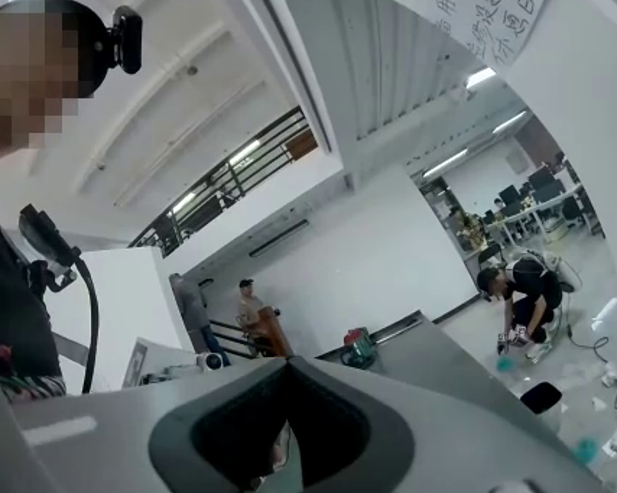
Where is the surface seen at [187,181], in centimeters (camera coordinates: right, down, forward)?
(-361.4, -199.4, 588.2)

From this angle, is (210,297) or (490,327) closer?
(490,327)

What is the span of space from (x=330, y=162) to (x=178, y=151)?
4.379m

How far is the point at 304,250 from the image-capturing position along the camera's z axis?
3860 millimetres

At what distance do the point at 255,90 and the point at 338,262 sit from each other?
4.359 metres

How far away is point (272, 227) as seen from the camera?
3717 mm

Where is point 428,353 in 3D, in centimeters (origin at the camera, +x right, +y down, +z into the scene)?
(129.6, 112.3, 204.8)

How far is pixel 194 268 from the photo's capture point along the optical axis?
3.189 m

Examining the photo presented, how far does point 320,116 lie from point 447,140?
358.7 cm

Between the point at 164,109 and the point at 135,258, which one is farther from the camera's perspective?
the point at 164,109

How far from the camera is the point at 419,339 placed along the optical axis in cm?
253.3

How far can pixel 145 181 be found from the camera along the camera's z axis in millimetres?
4880

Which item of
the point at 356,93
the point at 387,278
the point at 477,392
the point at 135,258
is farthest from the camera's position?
the point at 387,278

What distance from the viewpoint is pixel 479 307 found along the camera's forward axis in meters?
2.900

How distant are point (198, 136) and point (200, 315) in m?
4.532

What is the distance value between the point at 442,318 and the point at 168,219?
5.127m

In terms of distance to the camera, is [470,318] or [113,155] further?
[113,155]

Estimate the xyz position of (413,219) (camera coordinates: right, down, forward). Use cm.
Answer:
(179.3, -47.2, 354.9)

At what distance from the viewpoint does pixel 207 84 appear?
3742mm

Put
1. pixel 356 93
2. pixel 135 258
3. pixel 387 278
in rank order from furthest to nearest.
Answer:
pixel 387 278 → pixel 356 93 → pixel 135 258

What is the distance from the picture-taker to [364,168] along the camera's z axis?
350.6 cm

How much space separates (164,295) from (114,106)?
14.859ft

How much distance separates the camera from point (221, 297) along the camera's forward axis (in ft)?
13.225
